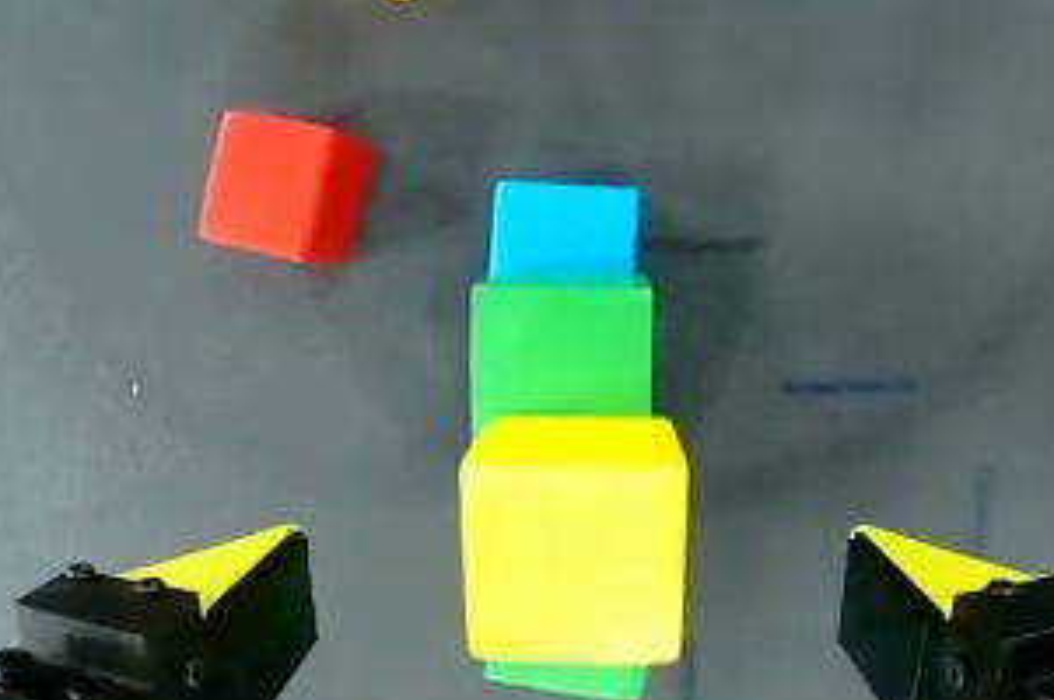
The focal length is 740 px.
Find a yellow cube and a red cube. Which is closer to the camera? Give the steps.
Yellow cube: at (576, 498), depth ≈ 9.3 cm
Red cube: at (288, 180), depth ≈ 15.3 cm
Comparison: 9.3 < 15.3
Closer: yellow cube
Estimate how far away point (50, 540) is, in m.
0.186
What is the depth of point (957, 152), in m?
0.177
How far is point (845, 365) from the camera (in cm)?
18.0
